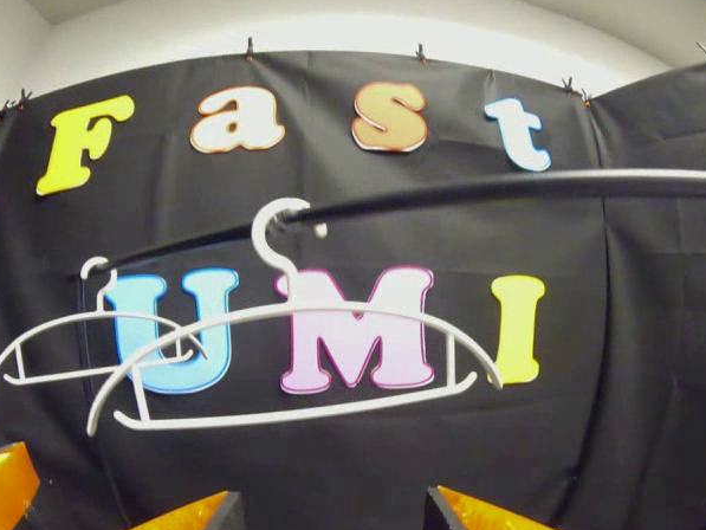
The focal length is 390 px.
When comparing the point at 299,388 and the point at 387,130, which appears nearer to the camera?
the point at 299,388

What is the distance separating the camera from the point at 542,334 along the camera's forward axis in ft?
2.898

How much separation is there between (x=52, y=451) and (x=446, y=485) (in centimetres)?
102.9

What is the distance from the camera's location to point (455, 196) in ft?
0.721

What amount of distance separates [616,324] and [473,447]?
0.589 m

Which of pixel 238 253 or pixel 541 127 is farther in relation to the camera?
pixel 541 127

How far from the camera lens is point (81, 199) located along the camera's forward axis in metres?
0.753

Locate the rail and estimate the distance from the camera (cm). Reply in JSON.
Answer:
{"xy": [562, 185], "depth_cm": 18.8}

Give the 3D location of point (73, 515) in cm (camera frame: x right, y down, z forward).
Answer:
(-76.7, 73.2, 59.4)

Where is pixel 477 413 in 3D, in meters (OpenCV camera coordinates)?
(0.305, 0.391, 0.809)

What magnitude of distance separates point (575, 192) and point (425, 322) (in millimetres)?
172

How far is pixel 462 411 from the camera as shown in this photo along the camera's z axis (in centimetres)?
80.4

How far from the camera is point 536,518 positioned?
0.805 meters

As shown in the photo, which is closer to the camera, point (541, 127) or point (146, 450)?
point (146, 450)

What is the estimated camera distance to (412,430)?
2.543ft

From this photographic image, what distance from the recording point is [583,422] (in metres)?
0.872

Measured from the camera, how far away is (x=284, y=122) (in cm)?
88.2

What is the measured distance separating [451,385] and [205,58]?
1107 millimetres
